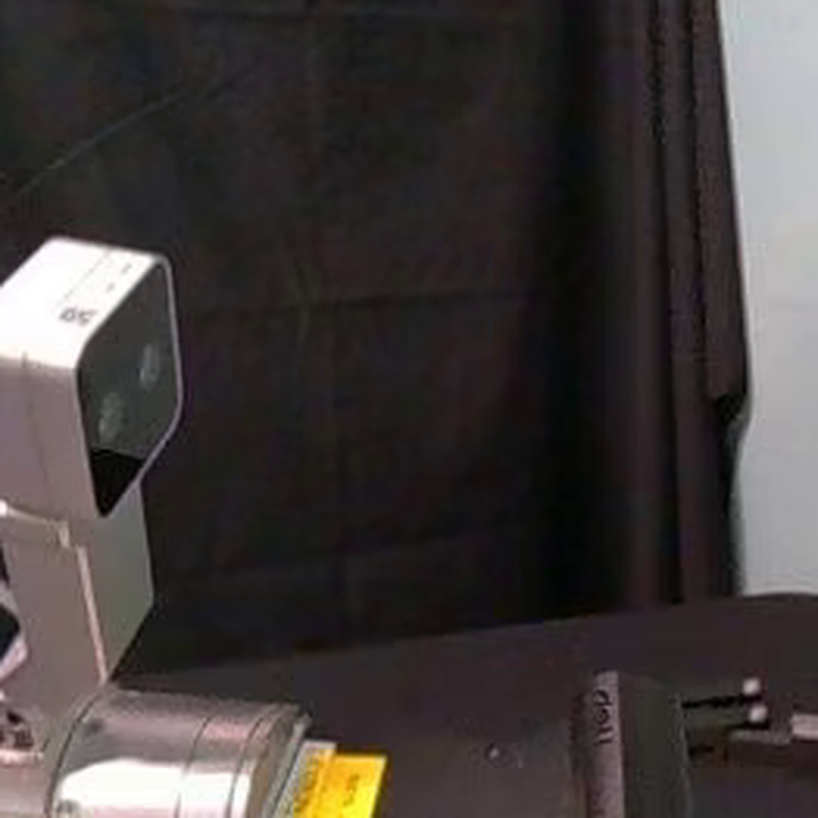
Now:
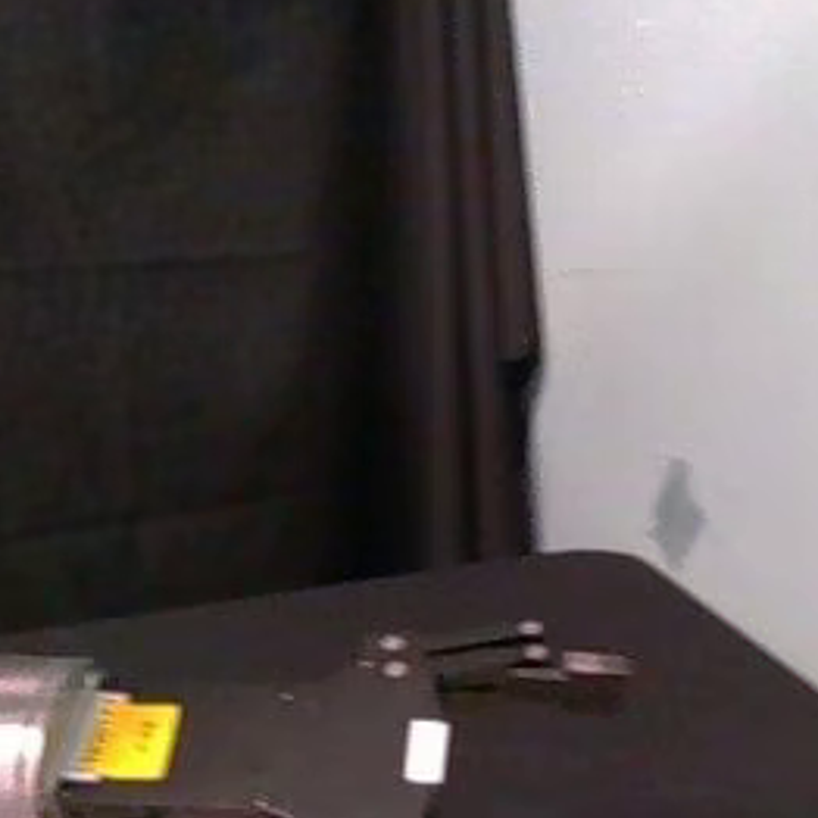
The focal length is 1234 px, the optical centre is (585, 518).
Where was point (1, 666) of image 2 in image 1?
[212, 711]
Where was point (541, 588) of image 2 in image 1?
[748, 634]
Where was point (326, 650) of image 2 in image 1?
[529, 699]
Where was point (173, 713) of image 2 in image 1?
[379, 765]
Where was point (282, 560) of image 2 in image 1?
[483, 595]
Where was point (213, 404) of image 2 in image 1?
[420, 439]
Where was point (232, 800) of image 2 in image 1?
out of view
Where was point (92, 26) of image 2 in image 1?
[312, 72]
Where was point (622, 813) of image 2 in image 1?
out of view
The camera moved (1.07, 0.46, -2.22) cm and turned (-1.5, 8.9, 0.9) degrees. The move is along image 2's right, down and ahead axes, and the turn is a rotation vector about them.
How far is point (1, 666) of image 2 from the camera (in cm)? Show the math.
In image 1: (212, 711)
Lens distortion: small
With the camera's turn undone = (212, 711) rotated by (1.5, -8.9, -0.9) degrees = (-4, 697)
Disparity in y = 697 - 666 = 31 px
Pixels from centre = 697 - 518 = 179 px
Depth = (focal length * move down - pixels from centre * move ahead) / disparity = (1234 * 0.46 - 179 * (-2.22)) / 31 = (567.64 - (-397.38)) / 31 = 965.02 / 31 = 31.1 cm
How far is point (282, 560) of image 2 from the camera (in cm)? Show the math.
In image 1: (483, 595)
Lens distortion: small
With the camera's turn undone = (483, 595) rotated by (1.5, -8.9, -0.9) degrees = (287, 567)
Disparity in y = 567 - 560 = 7 px, too small to triangulate
Depth by eye ~ 96.1 cm
